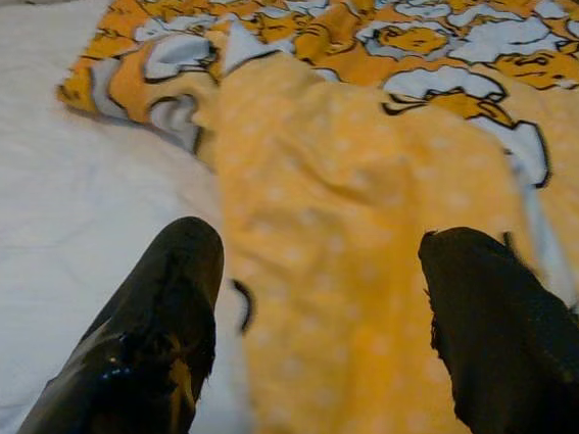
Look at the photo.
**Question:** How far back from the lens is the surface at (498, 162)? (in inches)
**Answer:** 9.5 inches

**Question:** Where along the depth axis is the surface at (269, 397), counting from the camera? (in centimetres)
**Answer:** 23.5 centimetres

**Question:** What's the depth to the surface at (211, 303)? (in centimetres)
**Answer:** 8.4 centimetres

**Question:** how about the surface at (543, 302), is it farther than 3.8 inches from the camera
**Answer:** No

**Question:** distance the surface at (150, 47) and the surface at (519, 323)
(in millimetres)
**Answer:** 456 millimetres

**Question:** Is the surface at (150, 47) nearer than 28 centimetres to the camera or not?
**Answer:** No

